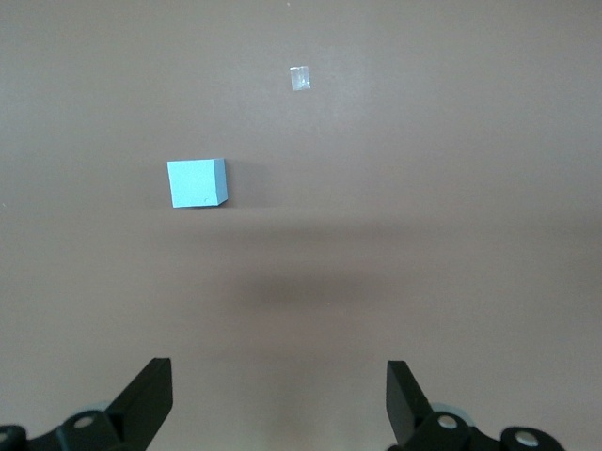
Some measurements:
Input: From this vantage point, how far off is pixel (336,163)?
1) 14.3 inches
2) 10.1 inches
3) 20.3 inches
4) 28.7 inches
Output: 3
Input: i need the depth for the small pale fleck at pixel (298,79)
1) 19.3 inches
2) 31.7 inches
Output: 1
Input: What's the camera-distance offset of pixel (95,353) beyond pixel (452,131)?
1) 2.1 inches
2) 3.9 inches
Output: 2
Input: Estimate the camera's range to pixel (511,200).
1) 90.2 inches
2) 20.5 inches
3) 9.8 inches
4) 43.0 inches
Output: 2
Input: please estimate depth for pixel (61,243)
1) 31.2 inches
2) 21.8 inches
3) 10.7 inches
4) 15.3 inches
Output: 2
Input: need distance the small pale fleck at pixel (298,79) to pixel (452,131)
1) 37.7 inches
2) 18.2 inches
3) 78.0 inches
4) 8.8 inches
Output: 4
